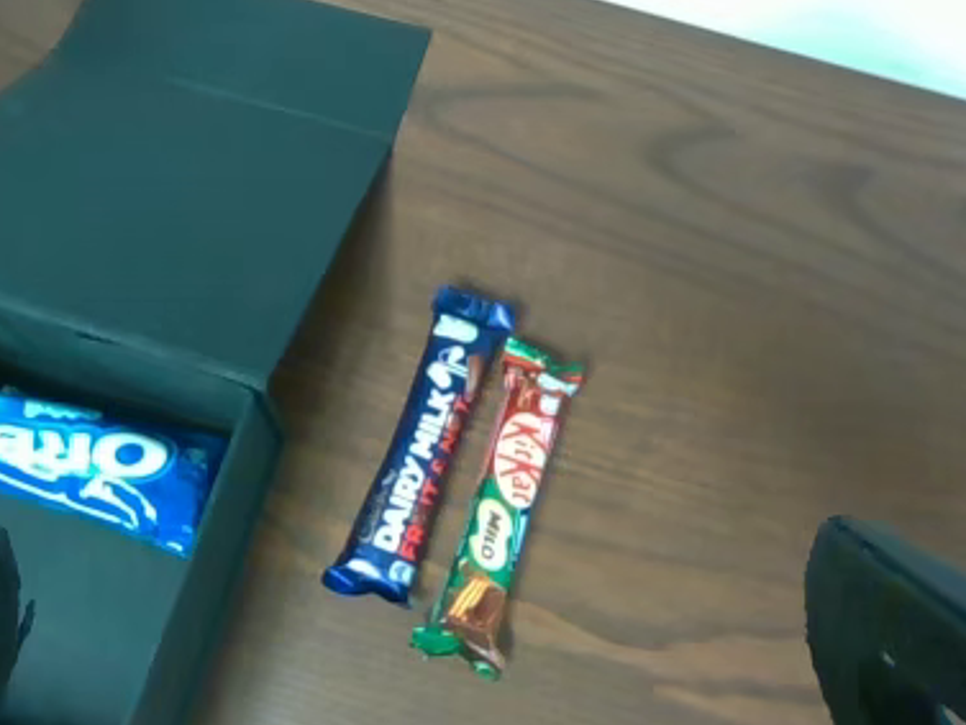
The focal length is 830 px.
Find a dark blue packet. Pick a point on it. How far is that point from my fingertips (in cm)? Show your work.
Where the fingertips would meet: pixel (397, 585), depth ≈ 9.5 cm
Dark blue packet: pixel (472, 321), depth ≈ 39.3 cm
Forward = object depth - fingertip depth = 39.3 - 9.5 = 29.8 cm
Right of the fingertips ≈ 3.5 cm
Down from the fingertips ≈ -1.5 cm
Total distance = √(forward² + right² + down²) = √(29.8² + 3.5² + (-1.5)²) = 30.0 cm
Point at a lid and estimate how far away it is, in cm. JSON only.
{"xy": [131, 206], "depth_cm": 37.6}
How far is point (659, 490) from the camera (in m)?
0.380
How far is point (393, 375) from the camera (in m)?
0.400
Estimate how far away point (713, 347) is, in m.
0.407
